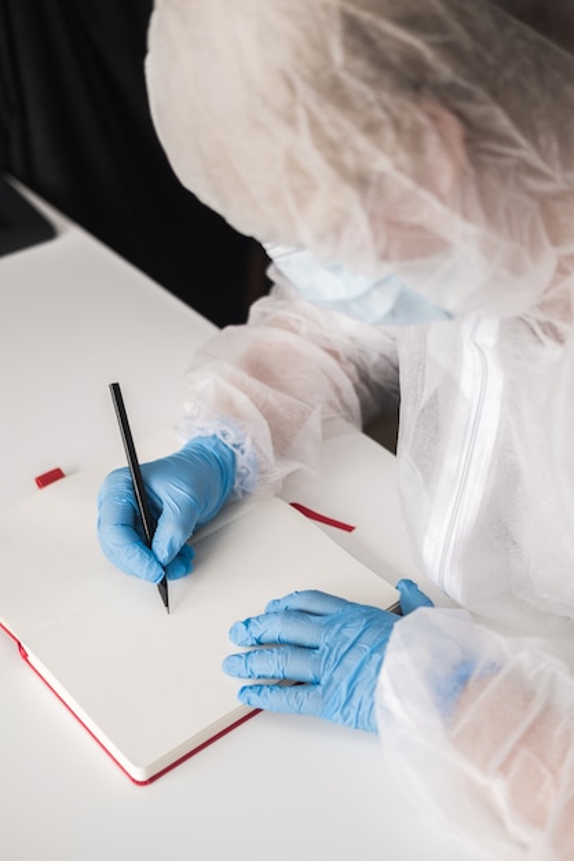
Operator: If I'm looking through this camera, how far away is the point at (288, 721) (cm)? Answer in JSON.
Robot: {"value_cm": 105.9}
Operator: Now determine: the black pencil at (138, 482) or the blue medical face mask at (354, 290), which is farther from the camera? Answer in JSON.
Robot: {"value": "black pencil"}
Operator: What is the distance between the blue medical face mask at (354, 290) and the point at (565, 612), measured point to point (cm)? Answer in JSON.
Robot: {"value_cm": 29.5}
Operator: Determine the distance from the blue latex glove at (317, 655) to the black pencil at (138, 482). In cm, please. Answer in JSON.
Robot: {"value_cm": 19.1}
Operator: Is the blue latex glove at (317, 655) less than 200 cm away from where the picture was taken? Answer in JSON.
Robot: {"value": true}
